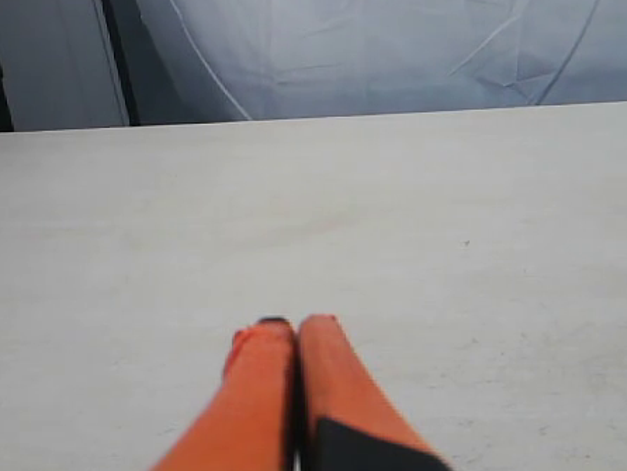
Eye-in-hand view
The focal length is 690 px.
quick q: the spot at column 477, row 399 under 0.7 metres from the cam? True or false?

true

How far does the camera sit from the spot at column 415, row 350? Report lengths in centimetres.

41.7 centimetres

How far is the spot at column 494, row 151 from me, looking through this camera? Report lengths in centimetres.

63.1 centimetres

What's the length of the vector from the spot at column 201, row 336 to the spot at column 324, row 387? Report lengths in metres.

0.355 metres

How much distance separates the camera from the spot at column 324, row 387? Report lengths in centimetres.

9.3 centimetres

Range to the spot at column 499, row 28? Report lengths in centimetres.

73.7 centimetres

